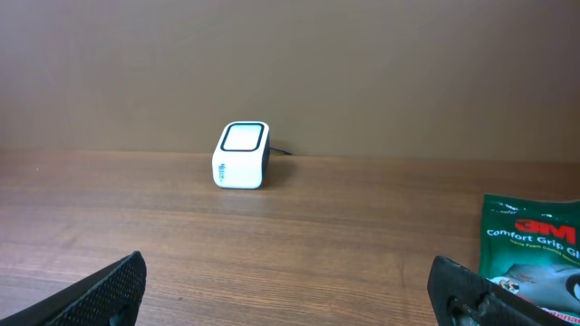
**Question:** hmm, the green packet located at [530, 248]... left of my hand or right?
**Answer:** Right, judging by the image.

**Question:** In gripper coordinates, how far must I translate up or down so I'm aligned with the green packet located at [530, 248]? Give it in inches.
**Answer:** It's 6.2 in down in the gripper's frame.

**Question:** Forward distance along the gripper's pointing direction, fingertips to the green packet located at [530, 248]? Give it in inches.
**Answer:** 7.6 in.

